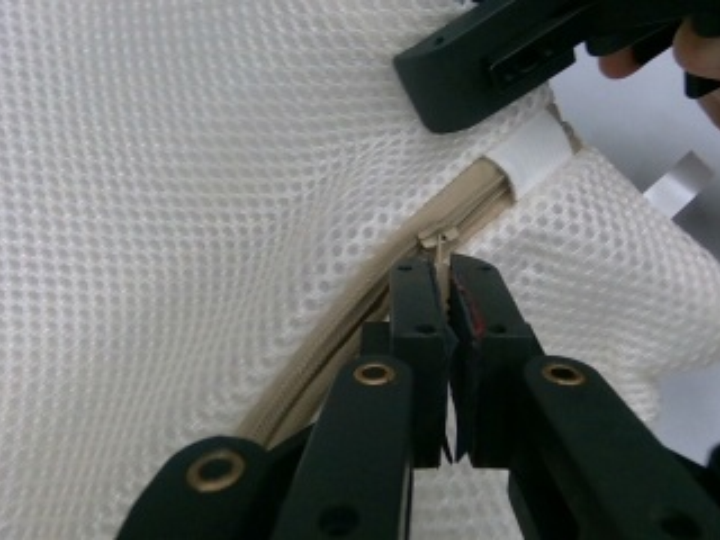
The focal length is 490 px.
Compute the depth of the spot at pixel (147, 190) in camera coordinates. 16.2cm.
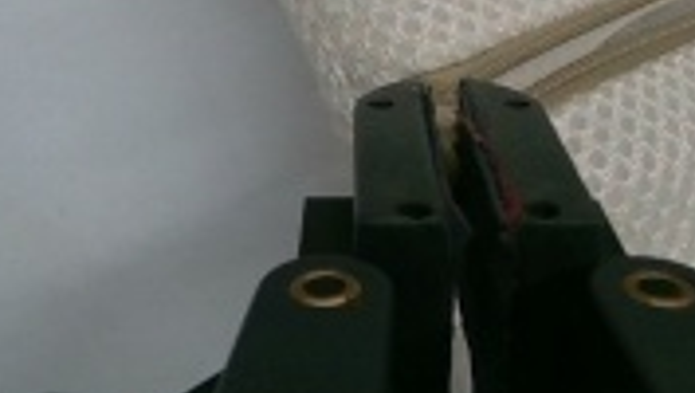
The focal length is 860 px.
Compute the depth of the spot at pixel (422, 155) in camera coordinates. 9.2cm.
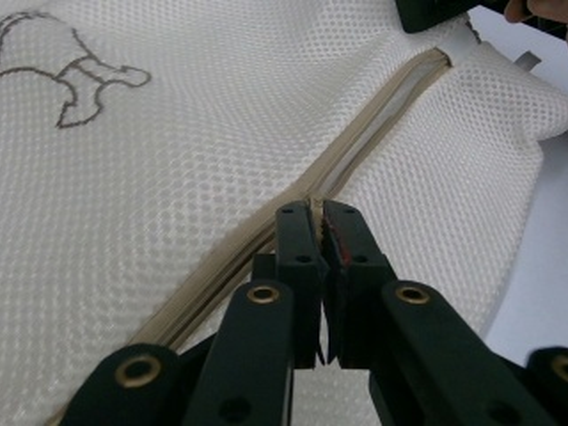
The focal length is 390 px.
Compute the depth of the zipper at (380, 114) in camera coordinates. 19.6cm.
